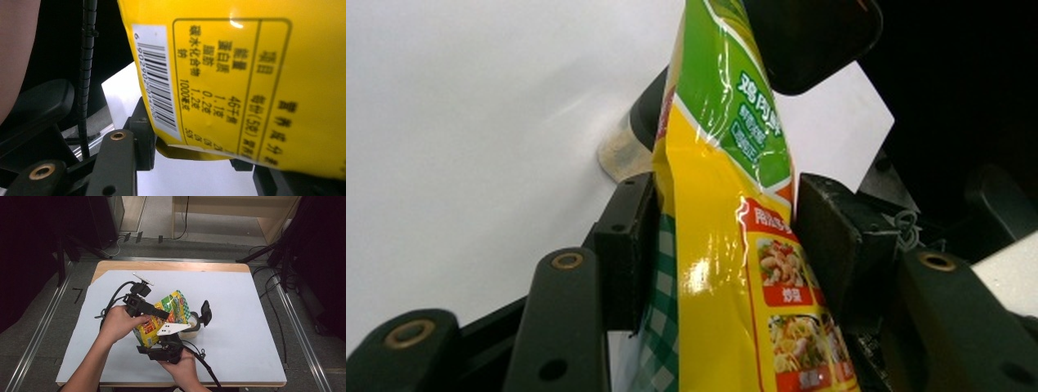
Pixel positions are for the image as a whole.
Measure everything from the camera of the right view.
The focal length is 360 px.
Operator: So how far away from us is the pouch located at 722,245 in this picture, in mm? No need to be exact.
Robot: 78
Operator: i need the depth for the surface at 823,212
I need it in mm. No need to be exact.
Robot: 87
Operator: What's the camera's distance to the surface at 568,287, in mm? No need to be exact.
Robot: 65
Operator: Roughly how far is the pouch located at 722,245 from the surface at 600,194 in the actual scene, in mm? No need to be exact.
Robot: 187
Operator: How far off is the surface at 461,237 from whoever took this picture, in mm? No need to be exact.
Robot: 202
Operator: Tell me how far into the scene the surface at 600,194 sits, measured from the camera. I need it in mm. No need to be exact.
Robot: 250
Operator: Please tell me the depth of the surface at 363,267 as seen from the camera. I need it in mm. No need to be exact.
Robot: 178
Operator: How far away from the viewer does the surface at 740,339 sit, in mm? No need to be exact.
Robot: 71
